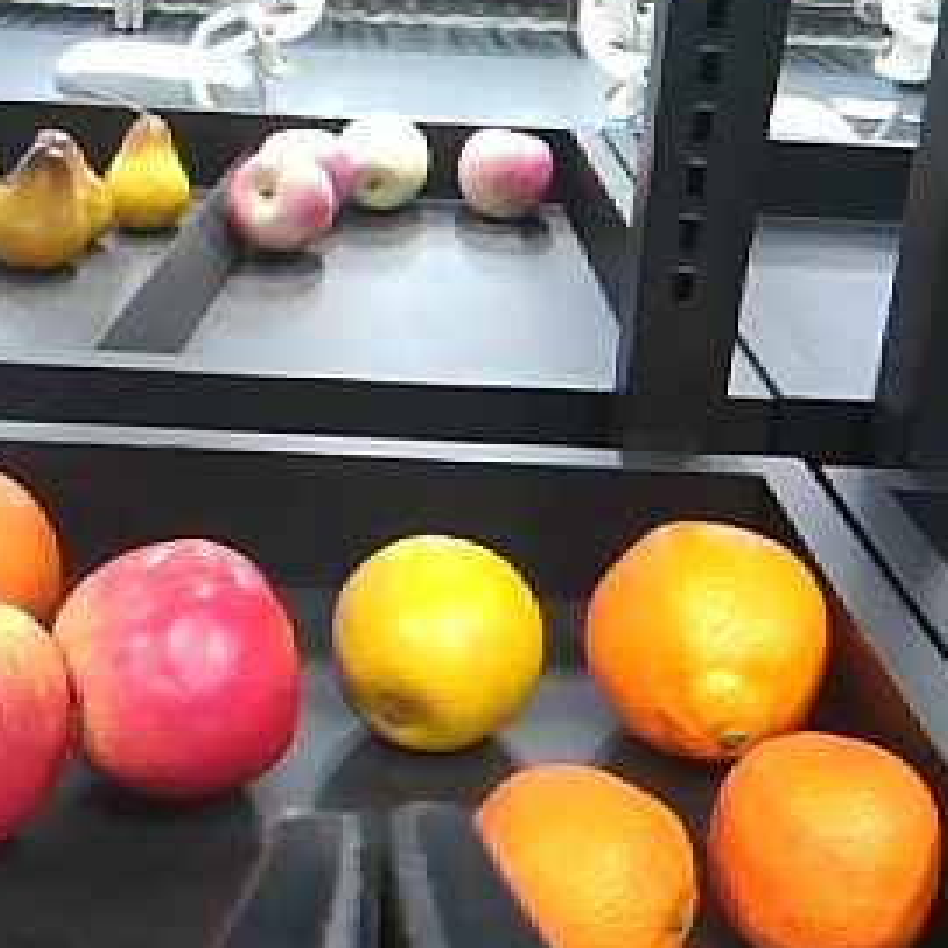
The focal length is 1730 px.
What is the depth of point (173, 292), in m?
1.11
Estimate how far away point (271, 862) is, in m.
0.10
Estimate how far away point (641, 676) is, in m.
0.64
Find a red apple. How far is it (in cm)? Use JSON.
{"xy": [281, 204], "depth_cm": 125.6}
